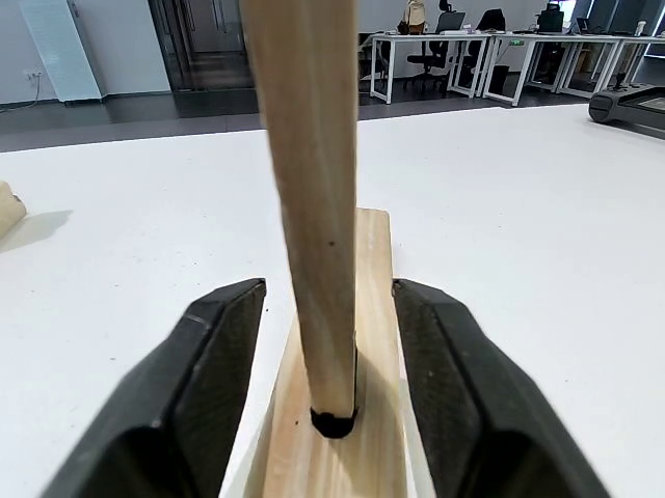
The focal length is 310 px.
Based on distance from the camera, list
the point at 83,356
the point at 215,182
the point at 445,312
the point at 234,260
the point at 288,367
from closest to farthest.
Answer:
the point at 445,312, the point at 288,367, the point at 83,356, the point at 234,260, the point at 215,182

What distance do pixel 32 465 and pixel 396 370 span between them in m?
0.14

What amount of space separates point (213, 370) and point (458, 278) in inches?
6.28

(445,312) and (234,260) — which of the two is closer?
(445,312)

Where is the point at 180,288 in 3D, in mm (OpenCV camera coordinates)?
(-90, 13, 188)

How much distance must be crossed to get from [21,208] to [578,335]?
1.295ft

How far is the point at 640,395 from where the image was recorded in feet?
0.42

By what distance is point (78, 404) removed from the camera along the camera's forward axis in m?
0.13

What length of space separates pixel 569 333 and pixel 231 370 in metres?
0.16

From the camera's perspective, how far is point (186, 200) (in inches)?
10.92

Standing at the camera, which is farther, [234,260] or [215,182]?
[215,182]

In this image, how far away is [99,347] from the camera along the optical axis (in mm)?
157

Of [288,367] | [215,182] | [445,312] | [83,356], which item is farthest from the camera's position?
[215,182]

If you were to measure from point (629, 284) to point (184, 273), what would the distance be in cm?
26.5

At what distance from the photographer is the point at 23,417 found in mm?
128

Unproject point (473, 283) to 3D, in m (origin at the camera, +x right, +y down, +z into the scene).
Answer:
(0.084, 0.010, 0.185)

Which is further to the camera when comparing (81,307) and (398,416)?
(81,307)

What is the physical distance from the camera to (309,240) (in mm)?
62

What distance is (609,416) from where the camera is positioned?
0.12 meters

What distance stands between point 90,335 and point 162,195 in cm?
16.2

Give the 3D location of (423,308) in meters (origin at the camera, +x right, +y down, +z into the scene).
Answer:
(0.023, 0.010, 0.077)

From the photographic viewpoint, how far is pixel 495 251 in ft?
0.69

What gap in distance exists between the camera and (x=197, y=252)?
0.22 m
